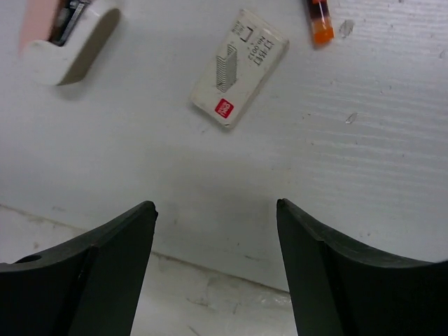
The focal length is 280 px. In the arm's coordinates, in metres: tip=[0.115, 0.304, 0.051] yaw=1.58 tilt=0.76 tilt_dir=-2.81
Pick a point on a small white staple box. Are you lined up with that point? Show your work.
Small white staple box: at (240, 66)
Going straight down, the gripper lands at: (230, 193)
Gap right in the image ~ 0.012 m
Gap up in the image ~ 0.073 m
Image right, in the arm's axes = (cos(yaw), sin(yaw)) = (cos(1.58), sin(1.58)) = (-0.009, 1.000)
Image up, in the arm's axes = (-sin(yaw), cos(yaw)) = (-1.000, -0.009)
Move = gap right * image right + gap up * image up = 0.012 * (-0.009, 1.000) + 0.073 * (-1.000, -0.009) = (-0.073, 0.011) m
Target = tip + move = (0.115, 0.304) + (-0.073, 0.011) = (0.042, 0.315) m
Length of the move = sqrt((-0.073)**2 + 0.011**2) = 0.074 m
Lined up (within 0.02 m)? 0.074 >= 0.02, so no
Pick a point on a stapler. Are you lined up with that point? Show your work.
Stapler: at (66, 35)
Going straight down, the gripper lands at: (230, 193)
Gap right in the image ~ -0.086 m
Gap up in the image ~ 0.095 m
Image right, in the arm's axes = (cos(yaw), sin(yaw)) = (cos(1.58), sin(1.58)) = (-0.009, 1.000)
Image up, in the arm's axes = (-sin(yaw), cos(yaw)) = (-1.000, -0.009)
Move = gap right * image right + gap up * image up = -0.086 * (-0.009, 1.000) + 0.095 * (-1.000, -0.009) = (-0.094, -0.087) m
Target = tip + move = (0.115, 0.304) + (-0.094, -0.087) = (0.021, 0.217) m
Length of the move = sqrt((-0.094)**2 + (-0.087)**2) = 0.128 m
Lined up (within 0.02 m)? 0.128 >= 0.02, so no
